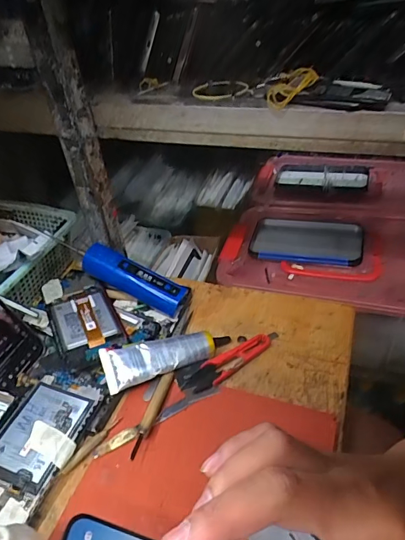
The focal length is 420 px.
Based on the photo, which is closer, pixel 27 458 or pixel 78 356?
pixel 27 458

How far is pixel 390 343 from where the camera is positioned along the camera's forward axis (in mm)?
573

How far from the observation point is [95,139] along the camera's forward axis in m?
0.438

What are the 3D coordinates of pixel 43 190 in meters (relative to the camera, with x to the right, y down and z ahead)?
(-0.322, -0.161, 0.840)

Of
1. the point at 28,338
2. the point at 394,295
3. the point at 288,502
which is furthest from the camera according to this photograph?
the point at 394,295

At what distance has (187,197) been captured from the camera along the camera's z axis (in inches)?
33.43

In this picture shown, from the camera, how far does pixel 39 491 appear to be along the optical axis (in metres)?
0.334

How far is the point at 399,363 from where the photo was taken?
581 millimetres

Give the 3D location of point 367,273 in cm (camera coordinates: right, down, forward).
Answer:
(22.1, 0.5, 55.6)

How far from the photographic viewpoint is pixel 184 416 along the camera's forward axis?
390mm

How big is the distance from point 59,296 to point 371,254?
415 mm

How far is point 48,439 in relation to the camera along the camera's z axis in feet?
1.186

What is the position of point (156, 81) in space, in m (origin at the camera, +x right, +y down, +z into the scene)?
(-0.049, -0.199, 0.444)

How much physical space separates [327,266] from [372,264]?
0.196 ft

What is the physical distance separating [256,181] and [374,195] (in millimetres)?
203

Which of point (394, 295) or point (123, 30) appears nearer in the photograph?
point (123, 30)

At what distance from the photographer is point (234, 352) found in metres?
0.435

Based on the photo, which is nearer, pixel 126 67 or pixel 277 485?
pixel 277 485

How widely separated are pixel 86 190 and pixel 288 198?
0.360 metres

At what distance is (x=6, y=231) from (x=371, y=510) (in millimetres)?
547

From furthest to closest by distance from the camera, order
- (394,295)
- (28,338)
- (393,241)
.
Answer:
(393,241), (394,295), (28,338)

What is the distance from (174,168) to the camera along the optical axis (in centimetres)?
86.5

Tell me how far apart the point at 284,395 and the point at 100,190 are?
293mm
